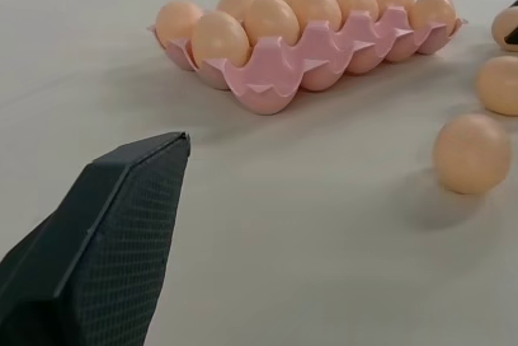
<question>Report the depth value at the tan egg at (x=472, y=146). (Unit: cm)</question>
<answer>~23 cm</answer>
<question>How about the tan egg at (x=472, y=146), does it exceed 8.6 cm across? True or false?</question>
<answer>False</answer>
